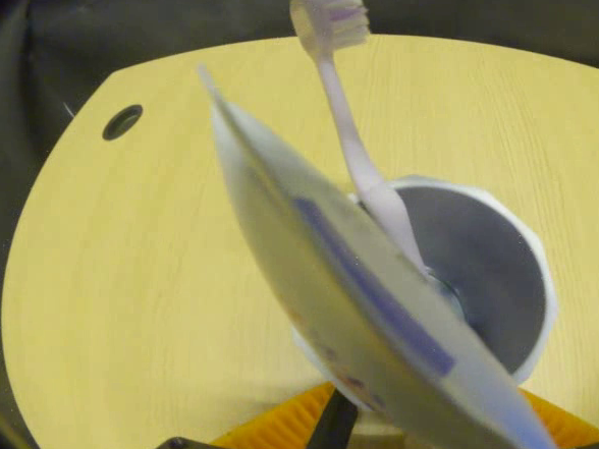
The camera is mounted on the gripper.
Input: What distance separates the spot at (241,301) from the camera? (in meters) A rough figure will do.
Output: 0.21 m.
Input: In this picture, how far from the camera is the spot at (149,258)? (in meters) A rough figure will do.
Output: 0.24 m.
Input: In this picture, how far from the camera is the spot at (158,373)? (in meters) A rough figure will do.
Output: 0.20 m.
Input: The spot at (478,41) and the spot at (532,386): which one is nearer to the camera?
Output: The spot at (532,386).
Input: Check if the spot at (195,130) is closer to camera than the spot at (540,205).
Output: No.
